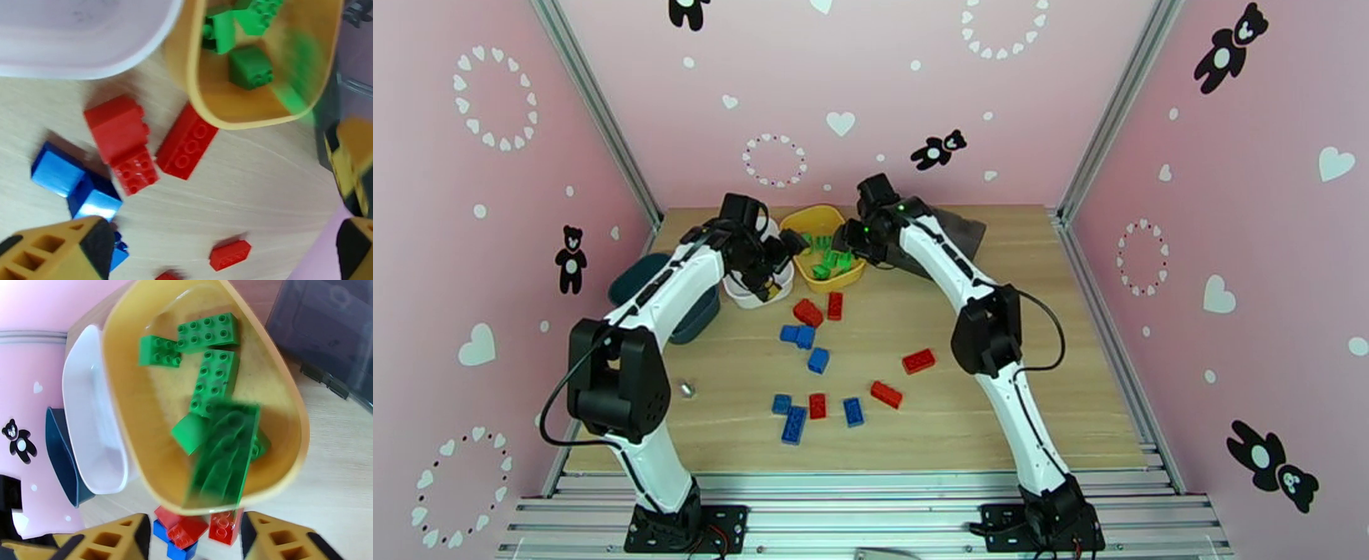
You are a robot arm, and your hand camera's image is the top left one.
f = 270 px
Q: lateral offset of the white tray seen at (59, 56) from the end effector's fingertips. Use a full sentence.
The sideways correction needed to align the end effector with the white tray seen at (59, 56) is 3.5 inches left.
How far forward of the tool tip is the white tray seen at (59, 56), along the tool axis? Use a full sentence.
Measured along the approach axis, the fingertips are short of the white tray seen at (59, 56) by 2.5 inches.
